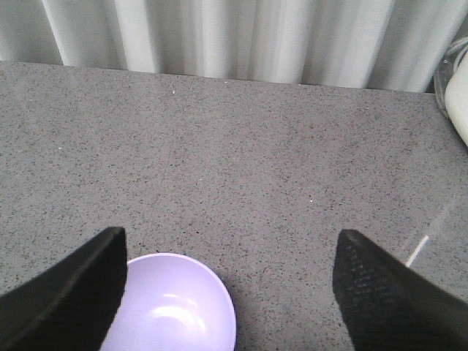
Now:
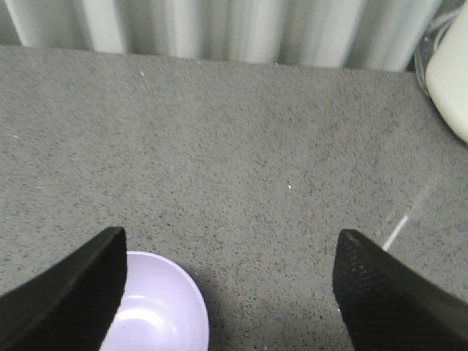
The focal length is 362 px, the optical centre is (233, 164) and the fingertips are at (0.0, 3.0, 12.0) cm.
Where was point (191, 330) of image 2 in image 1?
[219, 329]
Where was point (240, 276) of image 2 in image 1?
[264, 283]
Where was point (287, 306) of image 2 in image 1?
[307, 313]
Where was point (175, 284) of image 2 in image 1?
[205, 285]
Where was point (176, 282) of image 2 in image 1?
[206, 283]
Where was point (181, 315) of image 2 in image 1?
[210, 315]
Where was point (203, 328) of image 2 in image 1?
[230, 328]
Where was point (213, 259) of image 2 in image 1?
[238, 266]
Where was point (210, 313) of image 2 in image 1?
[237, 315]
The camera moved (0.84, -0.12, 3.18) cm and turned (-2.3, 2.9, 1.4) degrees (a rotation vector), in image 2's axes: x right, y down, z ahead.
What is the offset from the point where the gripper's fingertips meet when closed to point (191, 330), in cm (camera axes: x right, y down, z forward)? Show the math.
Same point in image 1: (219, 329)
Lens distortion: small
Corrected for the turn = (219, 329) rotated by (2.3, -2.9, -1.4) degrees = (205, 313)
Shift in y = 313 - 330 = -17 px
Pixels from centre = 313 - 164 = 149 px
Depth = (focal length · move down - pixels from centre · move ahead) / shift = (362 · (-0.12) - 149 · 3.18) / (-17) = (-43.44 - 473.82) / (-17) = -517.26 / (-17) = 30.4 cm
Right of the camera = (x - centre x) · depth / focal length = (191 - 233) · 30.4 / 362 = -3.5 cm
Down from the camera = (y - centre y) · depth / focal length = (330 - 164) · 30.4 / 362 = 13.9 cm
Offset = (right, down, depth) - fingertips = (-3.5, 13.9, 30.4) - (0.0, 3.0, 12.0) = (-3.5, 10.9, 18.4) cm
If I closed now, would that point be between the fingertips? no
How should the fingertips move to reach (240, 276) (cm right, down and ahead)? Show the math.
Same point in image 1: (264, 283)
Lens distortion: small
Corrected for the turn = (264, 283) rotated by (2.3, -2.9, -1.4) degrees = (248, 266)
Shift in y = 266 - 276 = -10 px
Pixels from centre = 266 - 164 = 102 px
Depth = (focal length · move down - pixels from centre · move ahead) / shift = (362 · (-0.12) - 102 · 3.18) / (-10) = (-43.44 - 324.36) / (-10) = -367.8 / (-10) = 36.8 cm
Right of the camera = (x - centre x) · depth / focal length = (240 - 233) · 36.8 / 362 = 0.7 cm
Down from the camera = (y - centre y) · depth / focal length = (276 - 164) · 36.8 / 362 = 11.4 cm
Offset = (right, down, depth) - fingertips = (0.7, 11.4, 36.8) - (0.0, 3.0, 12.0) = (0.7, 8.4, 24.8) cm
If I closed now, would that point be between the fingertips? no
